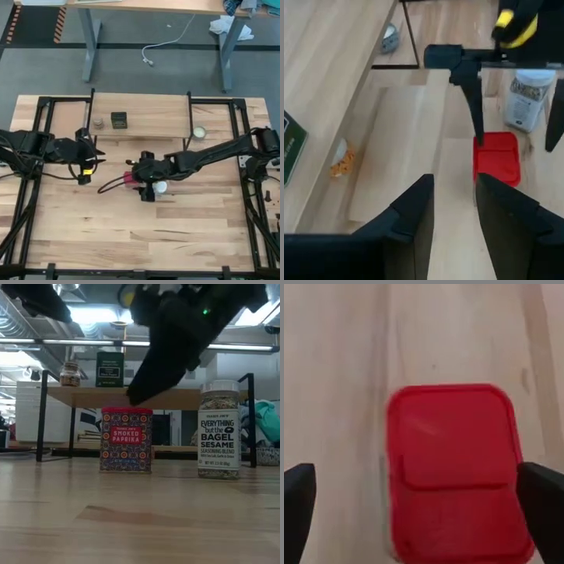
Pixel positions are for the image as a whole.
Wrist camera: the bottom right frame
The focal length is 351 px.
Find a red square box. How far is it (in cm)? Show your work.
Position in the image: (455, 473)
Endpoints: (389, 482), (516, 474)
Apparent size = √((516 − 389)² + (482 − 474)²) = 127 px
True size ≈ 4.2 cm
Depth = focal length × true size / apparent size = 351 × 4.2 / 127 = 11.6 cm
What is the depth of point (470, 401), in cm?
12.5
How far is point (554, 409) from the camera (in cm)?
21.9
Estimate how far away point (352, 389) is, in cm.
22.0
